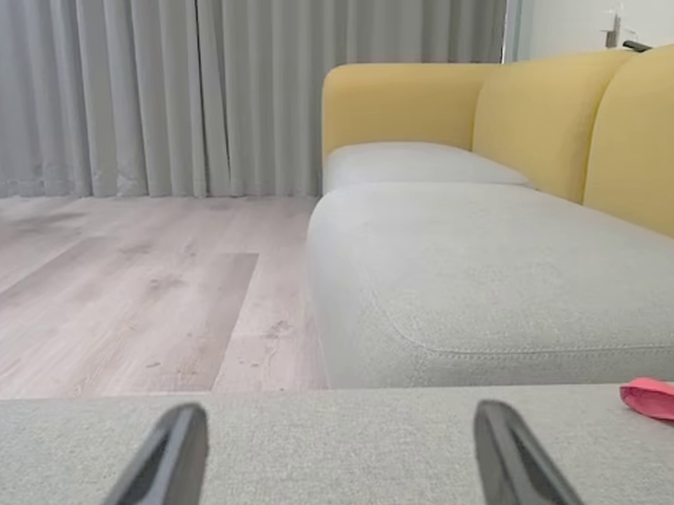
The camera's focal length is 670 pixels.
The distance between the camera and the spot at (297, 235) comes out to 2.84 m.
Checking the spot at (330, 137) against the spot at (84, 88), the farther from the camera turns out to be the spot at (84, 88).
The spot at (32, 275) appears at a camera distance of 2.19 m.
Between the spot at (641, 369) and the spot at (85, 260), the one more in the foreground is the spot at (641, 369).
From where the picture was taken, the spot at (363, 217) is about 1.24 m away.
